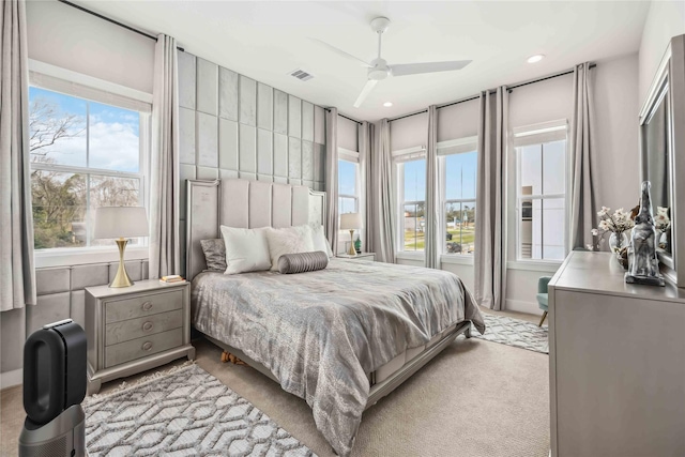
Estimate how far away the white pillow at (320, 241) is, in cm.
386.7
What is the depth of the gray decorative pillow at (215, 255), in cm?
315.4
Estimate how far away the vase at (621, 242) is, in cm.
225.6
